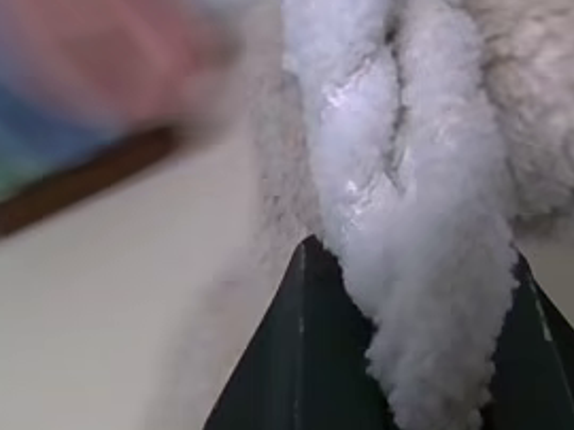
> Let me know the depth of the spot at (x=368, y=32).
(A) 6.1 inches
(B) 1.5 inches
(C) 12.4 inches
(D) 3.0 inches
D
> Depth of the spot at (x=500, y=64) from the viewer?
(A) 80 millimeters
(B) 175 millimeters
A
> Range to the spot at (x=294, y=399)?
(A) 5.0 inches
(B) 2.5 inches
B
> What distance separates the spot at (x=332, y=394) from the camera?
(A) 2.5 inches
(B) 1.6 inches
A
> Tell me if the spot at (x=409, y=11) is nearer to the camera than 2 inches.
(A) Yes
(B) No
B
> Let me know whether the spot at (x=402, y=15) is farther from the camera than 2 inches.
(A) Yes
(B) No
A
